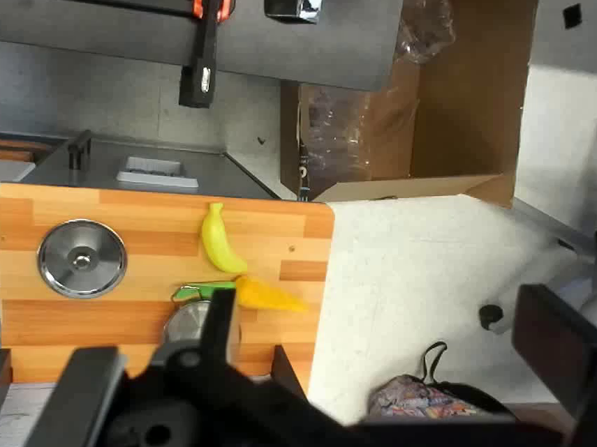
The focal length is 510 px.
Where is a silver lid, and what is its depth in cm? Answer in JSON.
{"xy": [82, 254], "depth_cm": 57.7}
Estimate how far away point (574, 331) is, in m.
0.129
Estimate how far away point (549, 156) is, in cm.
137.1
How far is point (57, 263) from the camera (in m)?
0.574
